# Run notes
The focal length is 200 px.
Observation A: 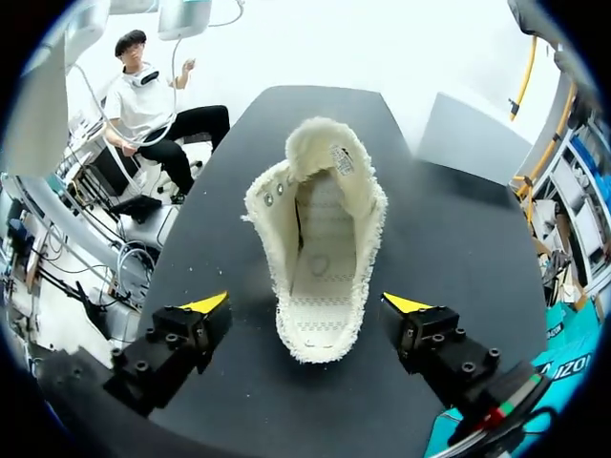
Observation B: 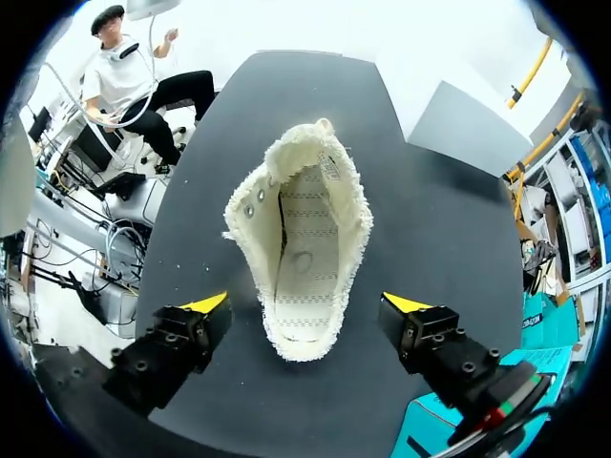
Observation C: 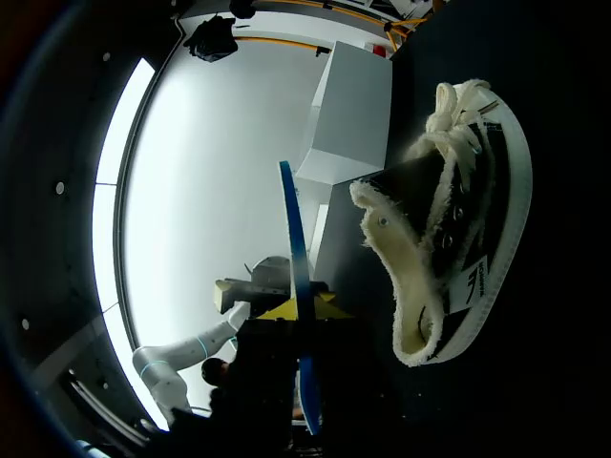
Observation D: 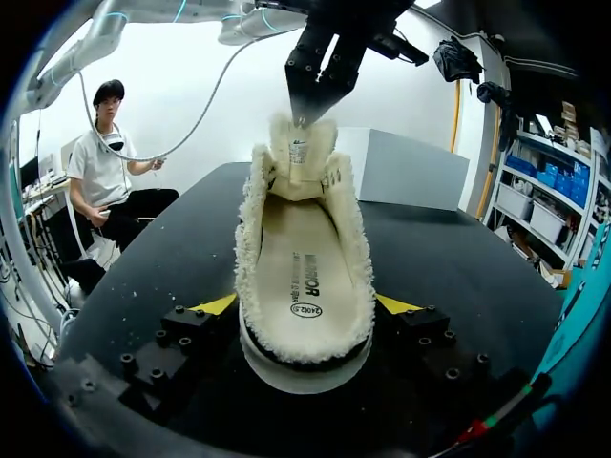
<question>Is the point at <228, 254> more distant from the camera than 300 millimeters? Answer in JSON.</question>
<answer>{"answer": false}</answer>
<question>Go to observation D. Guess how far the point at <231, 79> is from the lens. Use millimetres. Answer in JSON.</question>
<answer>{"answer_mm": 1074}</answer>
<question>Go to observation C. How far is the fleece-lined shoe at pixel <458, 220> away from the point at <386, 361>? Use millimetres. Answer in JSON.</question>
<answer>{"answer_mm": 231}</answer>
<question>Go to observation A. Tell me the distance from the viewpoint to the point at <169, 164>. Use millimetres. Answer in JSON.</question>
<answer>{"answer_mm": 882}</answer>
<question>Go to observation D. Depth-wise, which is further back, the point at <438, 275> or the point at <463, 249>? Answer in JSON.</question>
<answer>{"answer": "point at <463, 249>"}</answer>
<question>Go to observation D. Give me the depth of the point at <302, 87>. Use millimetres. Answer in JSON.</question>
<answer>{"answer_mm": 104}</answer>
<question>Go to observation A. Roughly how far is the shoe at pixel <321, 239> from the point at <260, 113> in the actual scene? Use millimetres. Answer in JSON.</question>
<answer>{"answer_mm": 374}</answer>
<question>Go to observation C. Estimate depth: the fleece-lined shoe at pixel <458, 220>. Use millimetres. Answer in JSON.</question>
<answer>{"answer_mm": 86}</answer>
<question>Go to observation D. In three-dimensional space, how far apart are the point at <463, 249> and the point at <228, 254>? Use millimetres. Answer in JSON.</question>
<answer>{"answer_mm": 327}</answer>
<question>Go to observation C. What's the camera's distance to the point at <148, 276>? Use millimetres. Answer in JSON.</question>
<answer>{"answer_mm": 1423}</answer>
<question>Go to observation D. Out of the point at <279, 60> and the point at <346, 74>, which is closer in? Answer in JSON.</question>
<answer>{"answer": "point at <346, 74>"}</answer>
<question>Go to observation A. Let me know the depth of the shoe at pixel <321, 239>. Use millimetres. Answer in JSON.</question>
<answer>{"answer_mm": 221}</answer>
